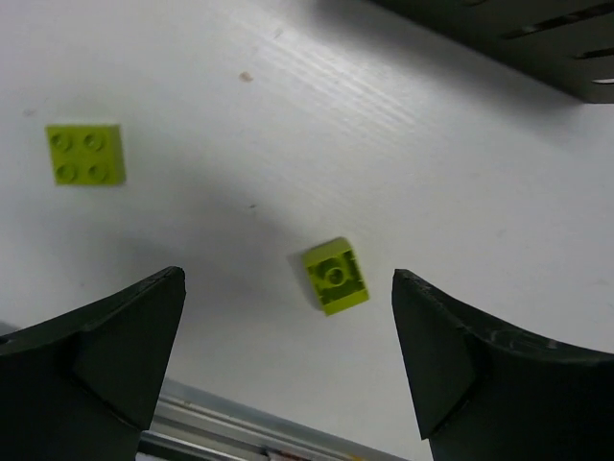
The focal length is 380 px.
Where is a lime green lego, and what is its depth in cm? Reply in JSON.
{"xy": [86, 151], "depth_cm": 19.8}
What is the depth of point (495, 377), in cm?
6.9
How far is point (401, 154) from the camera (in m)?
0.239
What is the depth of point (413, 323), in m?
0.119
